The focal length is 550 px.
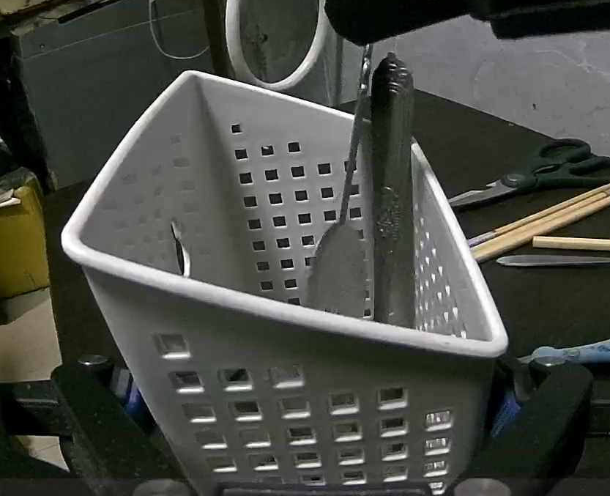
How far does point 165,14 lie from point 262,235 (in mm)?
1040

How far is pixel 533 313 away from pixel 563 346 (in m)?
0.03

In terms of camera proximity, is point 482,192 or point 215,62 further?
point 215,62

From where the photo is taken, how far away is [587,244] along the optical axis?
344mm

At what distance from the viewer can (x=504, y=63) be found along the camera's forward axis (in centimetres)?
53.1

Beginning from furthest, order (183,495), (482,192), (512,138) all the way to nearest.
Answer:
1. (512,138)
2. (482,192)
3. (183,495)

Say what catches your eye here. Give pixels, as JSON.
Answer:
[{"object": "metal handle", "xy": [393, 212]}, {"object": "spoon", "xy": [342, 264]}, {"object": "white basket", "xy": [287, 286]}]

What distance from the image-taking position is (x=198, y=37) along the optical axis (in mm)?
1116

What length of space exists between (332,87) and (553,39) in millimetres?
477

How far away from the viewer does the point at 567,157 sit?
1.467ft

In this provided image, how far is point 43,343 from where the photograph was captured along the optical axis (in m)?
1.46

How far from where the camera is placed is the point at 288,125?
0.18 meters

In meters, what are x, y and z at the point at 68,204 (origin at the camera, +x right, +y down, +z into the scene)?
(-0.239, -0.040, 0.516)

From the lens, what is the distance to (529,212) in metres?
0.40

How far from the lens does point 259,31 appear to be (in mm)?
833

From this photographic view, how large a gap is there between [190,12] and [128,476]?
1176 millimetres

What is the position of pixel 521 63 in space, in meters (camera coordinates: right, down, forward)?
(0.224, -0.188, 0.511)

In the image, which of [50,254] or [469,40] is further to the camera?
[469,40]
